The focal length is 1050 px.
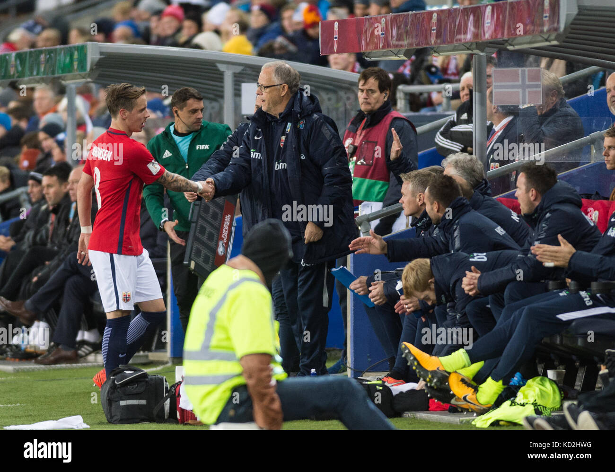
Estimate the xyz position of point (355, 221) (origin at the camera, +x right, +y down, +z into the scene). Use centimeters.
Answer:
(36, -11, 770)

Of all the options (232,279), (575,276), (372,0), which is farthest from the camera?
(372,0)

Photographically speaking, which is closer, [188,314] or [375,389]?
[375,389]

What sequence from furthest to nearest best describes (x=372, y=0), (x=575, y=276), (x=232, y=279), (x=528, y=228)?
(x=372, y=0) → (x=528, y=228) → (x=575, y=276) → (x=232, y=279)

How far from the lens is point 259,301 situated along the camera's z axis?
414cm

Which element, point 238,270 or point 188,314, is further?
point 188,314

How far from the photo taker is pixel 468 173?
725 centimetres

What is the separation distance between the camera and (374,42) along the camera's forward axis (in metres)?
8.00

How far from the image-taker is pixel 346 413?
438 centimetres

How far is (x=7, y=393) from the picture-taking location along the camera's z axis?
8.12m

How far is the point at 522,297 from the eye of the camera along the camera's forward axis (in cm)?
641

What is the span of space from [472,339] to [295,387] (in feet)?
8.72

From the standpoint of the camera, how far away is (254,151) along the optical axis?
7246 millimetres

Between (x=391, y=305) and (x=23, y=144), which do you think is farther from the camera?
(x=23, y=144)

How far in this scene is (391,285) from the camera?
7254 millimetres

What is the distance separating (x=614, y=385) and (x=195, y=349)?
2277 mm

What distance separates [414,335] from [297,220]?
1.11 metres

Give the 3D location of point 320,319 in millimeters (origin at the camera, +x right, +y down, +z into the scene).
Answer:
(85, 563, 7062)

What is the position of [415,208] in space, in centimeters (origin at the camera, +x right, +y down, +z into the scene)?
(75, -19, 726)

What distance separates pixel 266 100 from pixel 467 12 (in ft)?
5.01

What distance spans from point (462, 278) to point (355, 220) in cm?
123

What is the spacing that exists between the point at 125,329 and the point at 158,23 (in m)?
12.4
